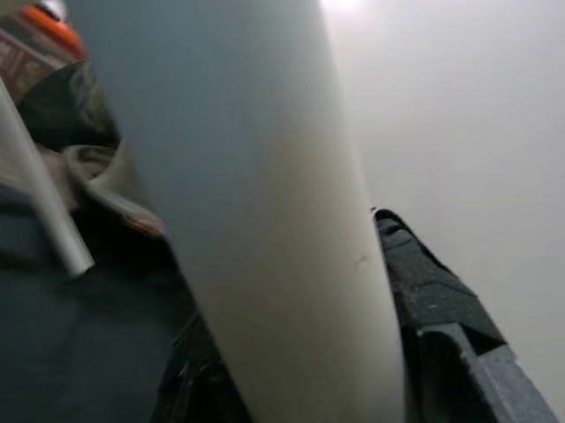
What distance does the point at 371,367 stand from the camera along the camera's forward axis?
5.6 centimetres

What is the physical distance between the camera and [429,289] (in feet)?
0.201

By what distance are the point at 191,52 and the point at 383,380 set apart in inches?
2.34

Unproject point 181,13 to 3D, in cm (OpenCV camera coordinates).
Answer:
(-1.5, -2.8, 5.1)

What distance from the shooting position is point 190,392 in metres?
0.061

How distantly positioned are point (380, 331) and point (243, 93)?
0.140ft

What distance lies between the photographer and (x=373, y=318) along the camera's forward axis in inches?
2.19

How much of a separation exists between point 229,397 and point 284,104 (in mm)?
50

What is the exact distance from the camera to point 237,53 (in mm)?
54

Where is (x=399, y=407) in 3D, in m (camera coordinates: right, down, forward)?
(0.020, 0.034, 0.060)

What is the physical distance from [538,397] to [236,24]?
0.234ft

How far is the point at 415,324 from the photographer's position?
0.056 metres

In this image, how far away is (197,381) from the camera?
62 mm

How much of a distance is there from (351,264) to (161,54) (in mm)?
43

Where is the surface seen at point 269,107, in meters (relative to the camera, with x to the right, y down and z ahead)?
(-0.002, -0.015, 0.055)

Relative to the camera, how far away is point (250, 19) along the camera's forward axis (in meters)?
0.054

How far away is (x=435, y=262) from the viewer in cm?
6.8
